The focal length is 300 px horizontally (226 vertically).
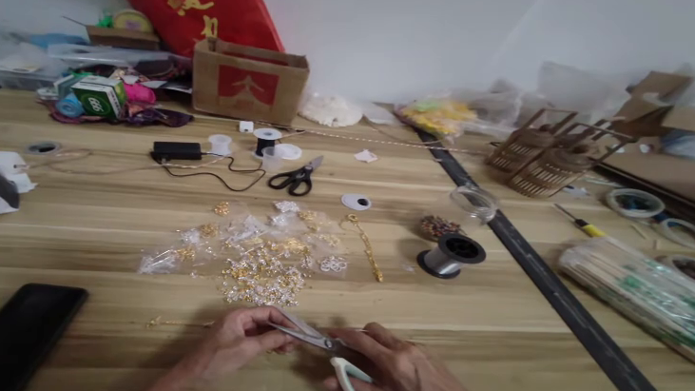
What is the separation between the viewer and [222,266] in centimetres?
37.8

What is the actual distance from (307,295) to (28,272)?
36.5 cm

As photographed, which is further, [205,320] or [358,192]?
[358,192]

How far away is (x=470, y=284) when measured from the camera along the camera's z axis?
19.27 inches

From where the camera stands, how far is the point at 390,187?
2.173 feet

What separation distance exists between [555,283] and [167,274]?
0.599 m

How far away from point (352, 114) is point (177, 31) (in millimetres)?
527

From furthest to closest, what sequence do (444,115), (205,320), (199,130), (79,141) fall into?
1. (444,115)
2. (199,130)
3. (79,141)
4. (205,320)

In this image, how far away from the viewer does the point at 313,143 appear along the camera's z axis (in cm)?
74.4

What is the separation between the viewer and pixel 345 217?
0.538 m

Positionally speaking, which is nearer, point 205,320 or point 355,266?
point 205,320

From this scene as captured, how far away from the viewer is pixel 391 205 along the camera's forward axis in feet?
2.016

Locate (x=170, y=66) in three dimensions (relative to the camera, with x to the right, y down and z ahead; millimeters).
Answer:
(-458, -446, 726)

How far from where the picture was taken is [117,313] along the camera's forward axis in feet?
0.921

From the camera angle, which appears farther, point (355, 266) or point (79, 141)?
point (79, 141)

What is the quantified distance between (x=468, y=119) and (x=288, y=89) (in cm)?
54.4

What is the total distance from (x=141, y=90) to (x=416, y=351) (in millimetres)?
886

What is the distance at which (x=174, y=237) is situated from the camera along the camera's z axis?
39.5cm

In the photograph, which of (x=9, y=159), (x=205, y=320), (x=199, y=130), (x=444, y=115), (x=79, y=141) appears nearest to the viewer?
(x=205, y=320)

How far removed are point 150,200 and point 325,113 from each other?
595mm

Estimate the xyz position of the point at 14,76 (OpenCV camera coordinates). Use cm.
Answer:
(-80.6, -39.1, 59.6)

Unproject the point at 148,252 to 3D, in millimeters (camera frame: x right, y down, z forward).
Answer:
(-279, 106, 361)

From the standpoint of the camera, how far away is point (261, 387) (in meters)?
0.272
